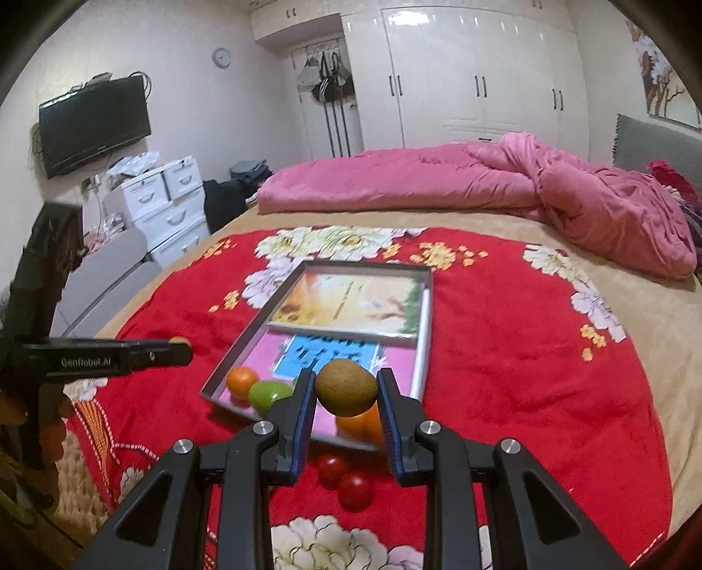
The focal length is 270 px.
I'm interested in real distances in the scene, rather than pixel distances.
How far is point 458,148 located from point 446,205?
0.595m

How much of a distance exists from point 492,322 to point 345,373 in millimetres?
285

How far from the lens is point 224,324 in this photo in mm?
390

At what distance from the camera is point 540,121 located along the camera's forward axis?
1571mm

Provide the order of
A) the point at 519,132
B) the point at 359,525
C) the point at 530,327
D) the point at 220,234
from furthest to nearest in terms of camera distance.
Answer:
the point at 519,132
the point at 220,234
the point at 530,327
the point at 359,525

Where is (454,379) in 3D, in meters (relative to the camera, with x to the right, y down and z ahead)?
(0.114, 0.079, 0.267)

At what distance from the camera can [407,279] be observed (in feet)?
1.390

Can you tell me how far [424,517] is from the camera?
159mm

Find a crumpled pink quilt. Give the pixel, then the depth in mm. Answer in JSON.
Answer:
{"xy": [482, 180], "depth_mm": 640}

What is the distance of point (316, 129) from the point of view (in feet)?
9.406

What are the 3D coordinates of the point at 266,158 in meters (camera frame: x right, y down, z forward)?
(-0.880, -1.599, 2.483)

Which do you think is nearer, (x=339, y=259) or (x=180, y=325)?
(x=180, y=325)

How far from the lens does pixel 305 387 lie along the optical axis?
104 millimetres

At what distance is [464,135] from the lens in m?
1.983

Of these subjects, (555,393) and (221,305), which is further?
(221,305)

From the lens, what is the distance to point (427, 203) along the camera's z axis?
698 mm

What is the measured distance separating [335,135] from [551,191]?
3.126m

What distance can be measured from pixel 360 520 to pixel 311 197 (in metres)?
0.822
